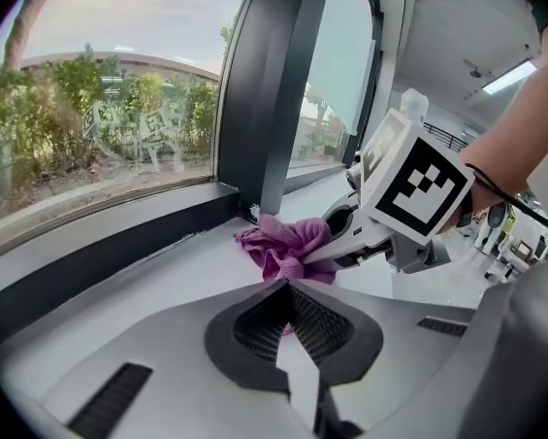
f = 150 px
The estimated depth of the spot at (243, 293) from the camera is 8.4cm.
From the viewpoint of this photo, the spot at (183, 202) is 18.7cm away.
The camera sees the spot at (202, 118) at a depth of 21.3cm.
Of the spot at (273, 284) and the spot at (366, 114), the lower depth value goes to the spot at (273, 284).
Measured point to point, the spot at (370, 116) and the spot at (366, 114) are 83.2cm apart.
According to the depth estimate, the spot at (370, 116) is 175.9cm from the camera.
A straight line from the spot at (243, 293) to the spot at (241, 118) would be 23.7cm long.
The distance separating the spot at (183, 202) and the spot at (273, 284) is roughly 16.6cm.
